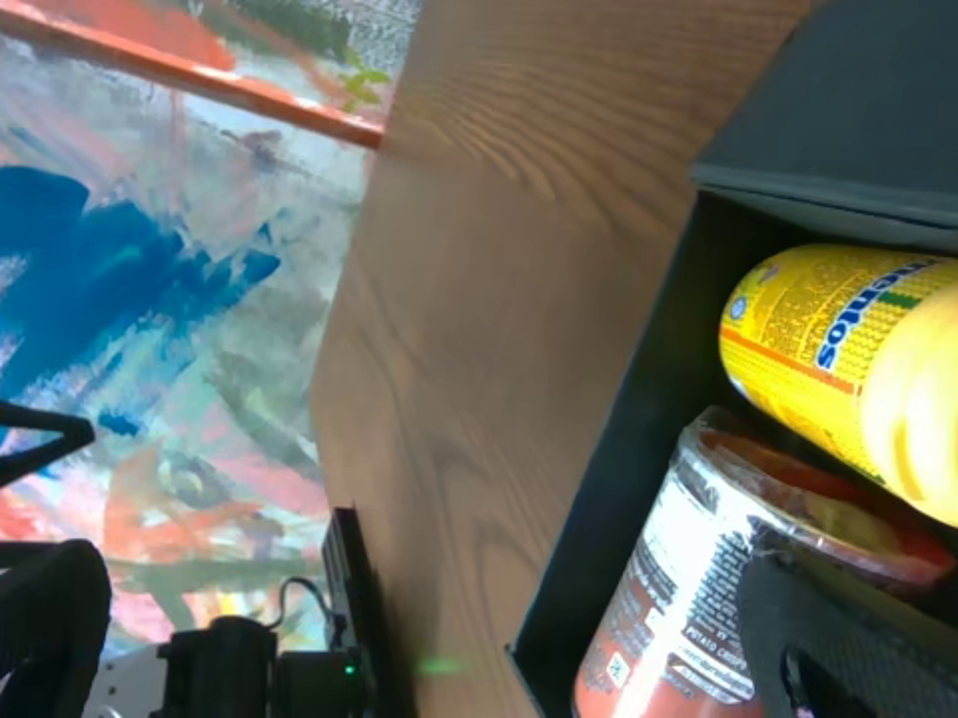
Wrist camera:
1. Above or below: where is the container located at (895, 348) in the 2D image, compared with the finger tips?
In the 2D image, the container located at (895, 348) is above the finger tips.
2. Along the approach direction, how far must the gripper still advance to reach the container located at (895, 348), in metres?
0.049 metres forward.
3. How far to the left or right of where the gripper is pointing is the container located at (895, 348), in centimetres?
Close to 9.7 centimetres right.
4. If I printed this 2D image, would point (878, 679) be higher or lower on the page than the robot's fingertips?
In the 2D image, point (878, 679) appears lower than the robot's fingertips.
